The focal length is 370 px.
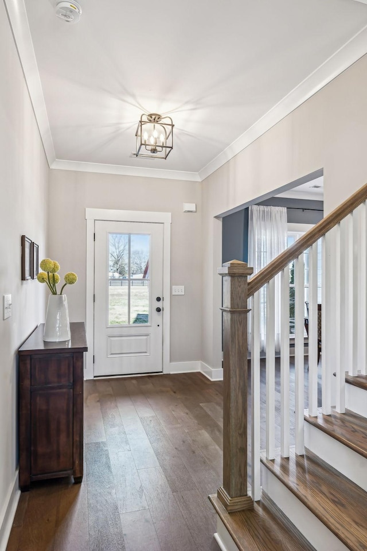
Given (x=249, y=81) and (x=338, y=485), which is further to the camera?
(x=249, y=81)

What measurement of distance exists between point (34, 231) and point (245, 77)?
6.71ft

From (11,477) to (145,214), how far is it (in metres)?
3.33

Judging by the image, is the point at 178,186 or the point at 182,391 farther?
the point at 178,186

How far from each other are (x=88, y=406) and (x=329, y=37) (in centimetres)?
357

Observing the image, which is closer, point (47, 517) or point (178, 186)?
point (47, 517)

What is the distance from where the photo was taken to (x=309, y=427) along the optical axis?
1.83 meters

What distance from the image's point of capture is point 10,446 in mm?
2045

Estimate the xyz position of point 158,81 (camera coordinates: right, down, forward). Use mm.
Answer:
(-180, -1403, 2646)

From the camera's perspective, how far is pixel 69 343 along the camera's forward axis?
2.46 m

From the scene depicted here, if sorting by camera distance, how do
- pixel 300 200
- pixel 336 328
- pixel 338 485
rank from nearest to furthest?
pixel 338 485, pixel 336 328, pixel 300 200

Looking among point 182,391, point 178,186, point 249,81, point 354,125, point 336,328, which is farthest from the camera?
point 178,186

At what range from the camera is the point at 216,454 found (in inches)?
105

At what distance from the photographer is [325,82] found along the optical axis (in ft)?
8.07

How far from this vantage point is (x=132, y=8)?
1.95 meters

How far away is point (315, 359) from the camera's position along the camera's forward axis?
1.82 meters

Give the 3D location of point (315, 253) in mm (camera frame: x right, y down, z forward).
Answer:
(658, -110, 1823)

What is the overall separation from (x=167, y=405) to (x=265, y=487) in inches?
78.2

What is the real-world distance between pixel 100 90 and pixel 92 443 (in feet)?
8.91

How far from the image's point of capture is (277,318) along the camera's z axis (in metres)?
5.63

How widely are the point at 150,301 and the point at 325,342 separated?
3143mm

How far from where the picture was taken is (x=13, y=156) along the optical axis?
2.12 metres

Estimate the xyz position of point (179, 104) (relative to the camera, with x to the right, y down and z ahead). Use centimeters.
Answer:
(-3, -139, 298)
